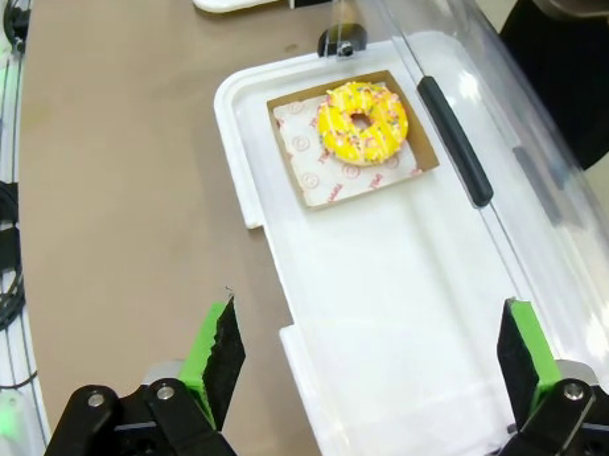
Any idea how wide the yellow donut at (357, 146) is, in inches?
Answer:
Around 3.7 inches
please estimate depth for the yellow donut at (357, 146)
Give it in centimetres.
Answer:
Around 48.0 centimetres
